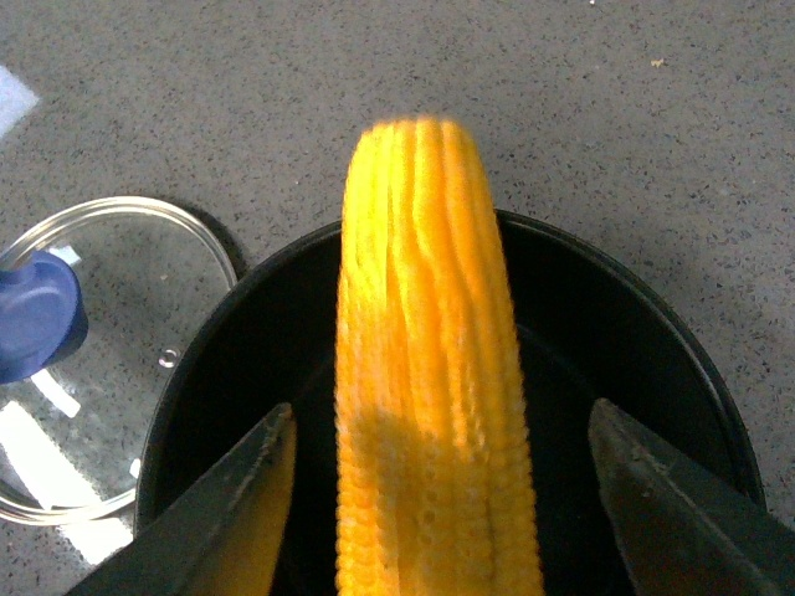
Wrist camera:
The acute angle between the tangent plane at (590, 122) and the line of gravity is 90 deg.
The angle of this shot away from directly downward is 21 deg.
